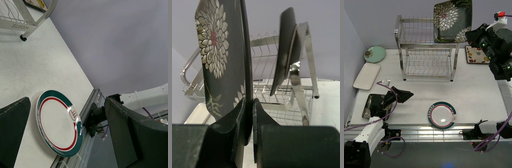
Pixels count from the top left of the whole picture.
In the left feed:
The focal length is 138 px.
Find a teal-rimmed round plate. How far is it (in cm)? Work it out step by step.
Location: (58, 122)
Opposite edges: (43, 92), (74, 154)
Apparent size = √((74 - 43)² + (154 - 92)²) = 69 px
Actual size ≈ 19.3 cm
Distance from the camera = focal length · actual size / apparent size = 138 · 19.3 / 69 = 38.6 cm
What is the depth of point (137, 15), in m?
0.688
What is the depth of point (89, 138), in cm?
52.4
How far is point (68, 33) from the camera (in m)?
0.822
